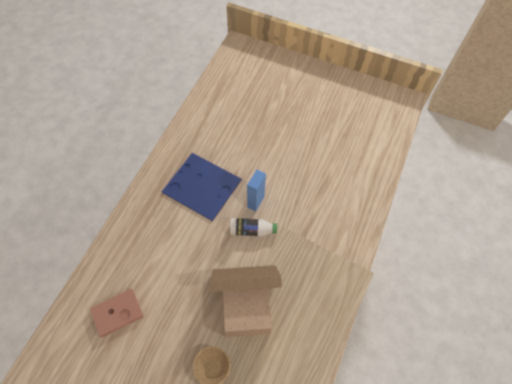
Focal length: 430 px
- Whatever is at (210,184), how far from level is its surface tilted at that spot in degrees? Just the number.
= 0
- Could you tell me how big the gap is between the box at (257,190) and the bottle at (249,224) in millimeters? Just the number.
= 36
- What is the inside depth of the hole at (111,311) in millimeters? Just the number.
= 14
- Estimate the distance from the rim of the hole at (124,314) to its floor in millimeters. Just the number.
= 7
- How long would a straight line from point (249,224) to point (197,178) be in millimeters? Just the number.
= 236
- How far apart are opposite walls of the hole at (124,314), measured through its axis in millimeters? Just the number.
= 29
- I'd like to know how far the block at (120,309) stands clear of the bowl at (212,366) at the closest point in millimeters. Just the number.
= 181
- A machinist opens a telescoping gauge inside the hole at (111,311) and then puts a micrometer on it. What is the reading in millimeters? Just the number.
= 16
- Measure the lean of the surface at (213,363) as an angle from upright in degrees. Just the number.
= 89
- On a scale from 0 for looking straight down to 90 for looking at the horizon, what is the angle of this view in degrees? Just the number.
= 27
